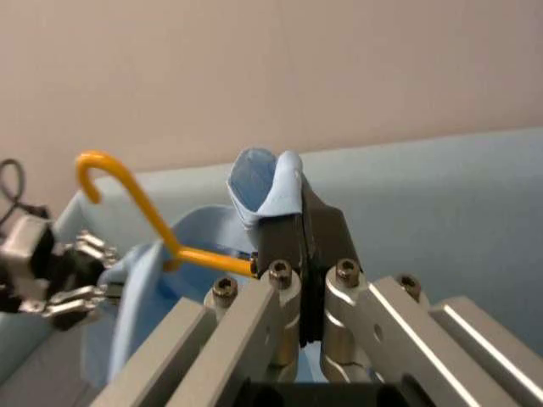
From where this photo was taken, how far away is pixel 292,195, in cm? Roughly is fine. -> About 13 cm
